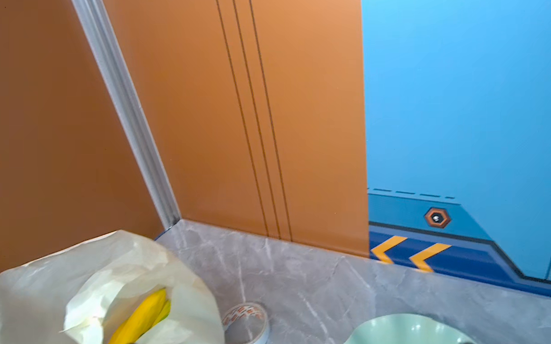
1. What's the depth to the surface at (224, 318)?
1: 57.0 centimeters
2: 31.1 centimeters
1
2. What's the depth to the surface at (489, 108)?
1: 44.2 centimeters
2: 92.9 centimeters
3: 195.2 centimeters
1
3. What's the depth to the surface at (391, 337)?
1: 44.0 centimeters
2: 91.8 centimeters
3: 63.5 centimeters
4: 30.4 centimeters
1
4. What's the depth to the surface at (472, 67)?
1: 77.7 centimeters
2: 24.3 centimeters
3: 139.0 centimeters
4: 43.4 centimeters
4
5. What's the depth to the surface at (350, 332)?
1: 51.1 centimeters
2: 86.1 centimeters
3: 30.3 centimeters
1
